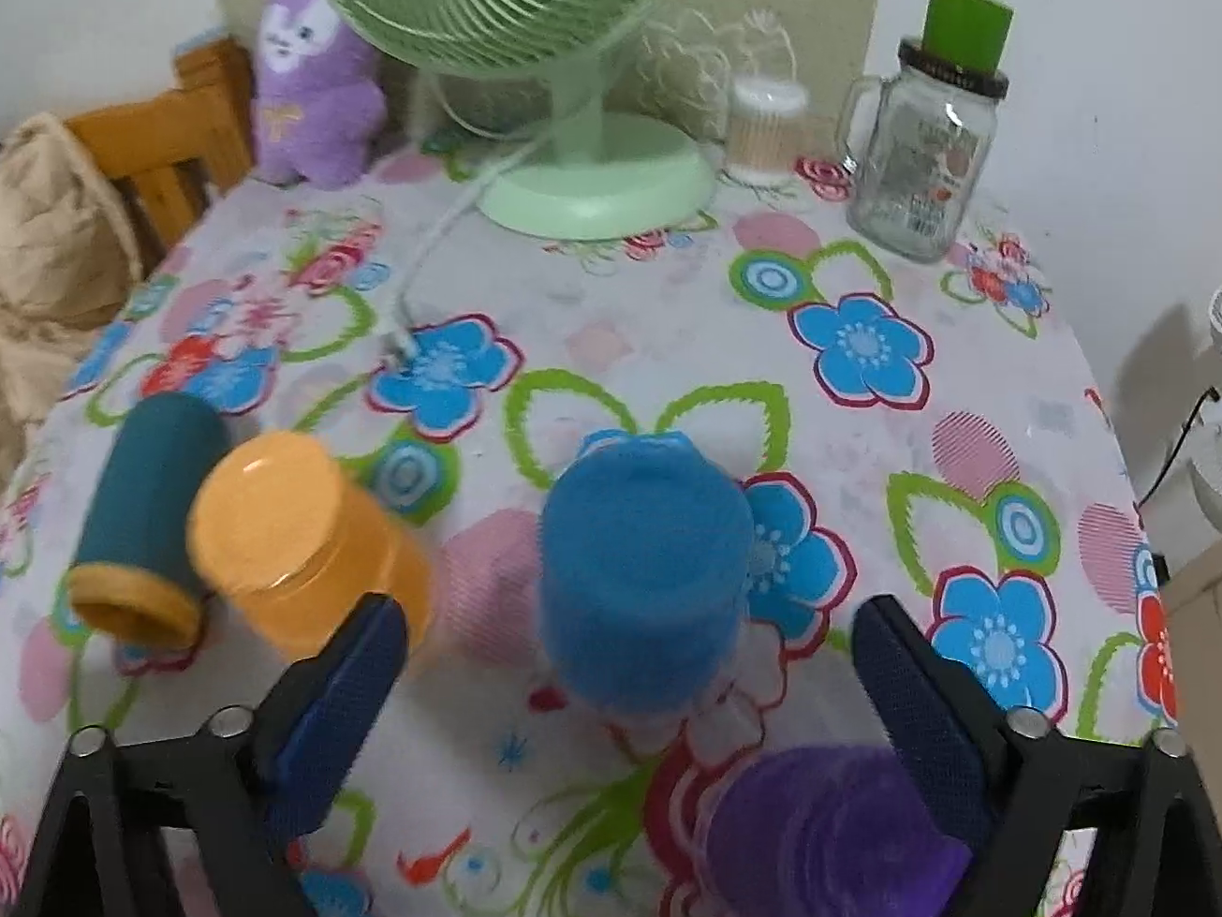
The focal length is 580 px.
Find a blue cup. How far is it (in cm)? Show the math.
Pixel: (645, 528)
Edge pixels: (542, 575), (747, 575)
Apparent span = 747 - 542 = 205 px
True span ≈ 4.9 cm
Depth = focal length × true span / apparent span = 580 × 4.9 / 205 = 13.9 cm
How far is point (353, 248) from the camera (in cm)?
34.6
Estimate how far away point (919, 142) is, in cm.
28.6
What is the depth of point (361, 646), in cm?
9.4
